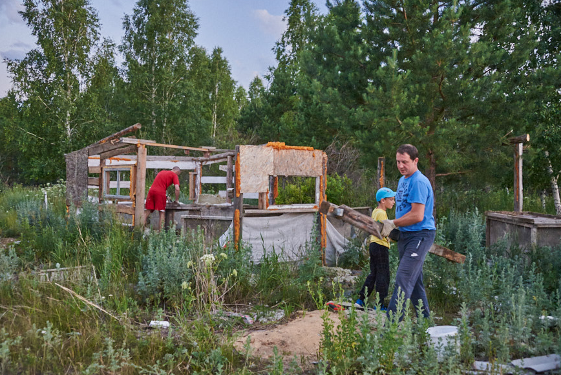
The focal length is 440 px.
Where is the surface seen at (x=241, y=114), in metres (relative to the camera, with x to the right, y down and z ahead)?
(-2.07, -3.83, 23.10)

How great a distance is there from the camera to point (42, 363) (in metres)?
3.21

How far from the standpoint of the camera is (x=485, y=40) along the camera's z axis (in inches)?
425

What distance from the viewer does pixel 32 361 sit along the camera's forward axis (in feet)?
10.3

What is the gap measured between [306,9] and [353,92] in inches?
678

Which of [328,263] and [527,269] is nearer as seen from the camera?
[527,269]

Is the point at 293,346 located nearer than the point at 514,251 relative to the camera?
Yes

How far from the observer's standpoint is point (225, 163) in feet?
61.9

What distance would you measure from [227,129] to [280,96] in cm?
997

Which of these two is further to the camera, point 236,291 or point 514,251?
point 514,251

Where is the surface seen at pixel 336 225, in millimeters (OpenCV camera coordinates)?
(1179, 790, 9221)

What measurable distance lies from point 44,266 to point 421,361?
474cm

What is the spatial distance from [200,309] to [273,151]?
348 centimetres

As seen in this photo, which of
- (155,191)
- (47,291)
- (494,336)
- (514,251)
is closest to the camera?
(494,336)

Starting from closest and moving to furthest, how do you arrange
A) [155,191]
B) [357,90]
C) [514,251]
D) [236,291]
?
[236,291]
[514,251]
[155,191]
[357,90]

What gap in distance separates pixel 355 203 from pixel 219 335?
7.71 m

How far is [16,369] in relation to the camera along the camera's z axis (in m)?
3.07

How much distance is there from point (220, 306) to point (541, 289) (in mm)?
3122

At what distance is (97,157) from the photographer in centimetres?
1242

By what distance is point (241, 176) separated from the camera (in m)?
7.05

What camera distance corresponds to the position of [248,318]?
15.6 ft

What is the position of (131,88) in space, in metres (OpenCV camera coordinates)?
(-8.07, -5.36, 23.69)

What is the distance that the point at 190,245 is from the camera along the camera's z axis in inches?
226
